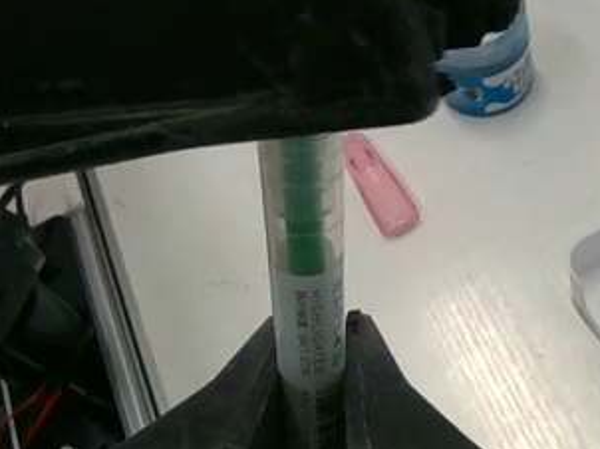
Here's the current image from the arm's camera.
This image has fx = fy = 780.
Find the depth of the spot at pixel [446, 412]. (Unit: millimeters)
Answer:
431 mm.
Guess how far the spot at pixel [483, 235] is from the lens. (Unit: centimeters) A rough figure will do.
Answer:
48 cm.
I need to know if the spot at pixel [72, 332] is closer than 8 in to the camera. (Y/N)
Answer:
N.
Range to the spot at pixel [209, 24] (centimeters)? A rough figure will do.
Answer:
8 cm.
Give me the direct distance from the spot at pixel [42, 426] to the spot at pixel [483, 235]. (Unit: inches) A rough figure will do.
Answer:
12 in.
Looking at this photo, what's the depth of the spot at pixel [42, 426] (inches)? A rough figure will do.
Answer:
20 in.
